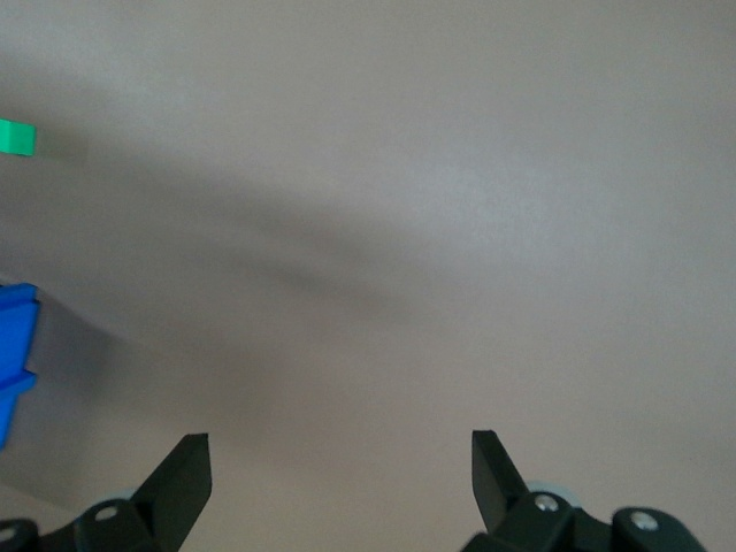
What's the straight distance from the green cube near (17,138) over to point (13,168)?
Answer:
Straight line: 0.050 m.
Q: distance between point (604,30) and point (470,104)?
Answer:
Close to 0.152 m.
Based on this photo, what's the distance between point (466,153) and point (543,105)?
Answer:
It's about 0.094 m.
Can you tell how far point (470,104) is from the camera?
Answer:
0.481 m.
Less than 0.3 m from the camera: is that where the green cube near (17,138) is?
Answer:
no
